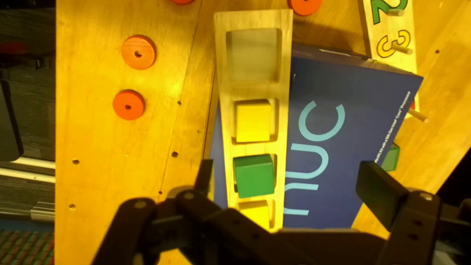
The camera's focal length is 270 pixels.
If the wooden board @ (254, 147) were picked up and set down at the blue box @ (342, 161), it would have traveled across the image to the right.
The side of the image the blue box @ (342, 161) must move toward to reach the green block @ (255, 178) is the left.
